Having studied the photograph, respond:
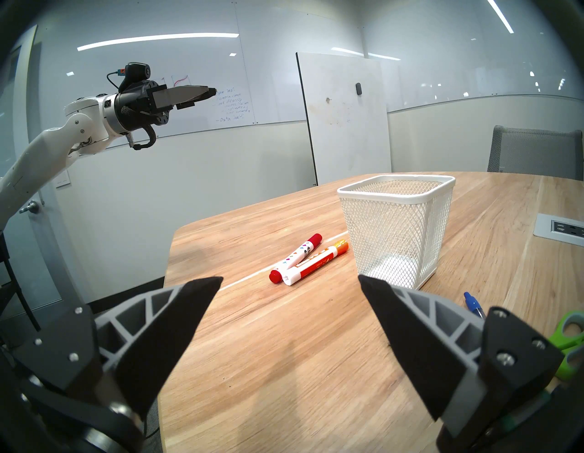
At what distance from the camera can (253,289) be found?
0.932 ft

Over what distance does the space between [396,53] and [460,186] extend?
277.2 cm

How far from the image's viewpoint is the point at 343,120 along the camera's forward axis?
7.605 feet

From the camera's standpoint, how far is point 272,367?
0.551 ft

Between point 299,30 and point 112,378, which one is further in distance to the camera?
point 299,30

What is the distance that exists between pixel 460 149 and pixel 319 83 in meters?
1.668

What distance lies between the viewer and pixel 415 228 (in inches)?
7.10

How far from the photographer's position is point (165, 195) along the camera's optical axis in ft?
5.788

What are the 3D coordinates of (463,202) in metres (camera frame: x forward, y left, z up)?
(0.454, -0.392, 0.042)

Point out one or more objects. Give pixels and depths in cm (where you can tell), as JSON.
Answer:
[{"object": "white mesh pen holder", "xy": [395, 227]}, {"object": "blue pen", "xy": [473, 304], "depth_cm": 16.5}]

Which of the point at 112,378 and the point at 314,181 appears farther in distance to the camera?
the point at 314,181

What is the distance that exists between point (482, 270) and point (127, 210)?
6.800ft

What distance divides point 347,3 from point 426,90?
1.576 m

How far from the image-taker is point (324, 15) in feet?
7.403

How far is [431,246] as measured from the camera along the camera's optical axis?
0.688 feet

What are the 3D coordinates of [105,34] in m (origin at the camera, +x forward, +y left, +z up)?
(1.284, 1.487, 1.507)

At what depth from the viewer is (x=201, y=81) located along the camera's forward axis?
1.750m

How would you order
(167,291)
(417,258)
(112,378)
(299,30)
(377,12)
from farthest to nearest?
1. (377,12)
2. (299,30)
3. (417,258)
4. (167,291)
5. (112,378)
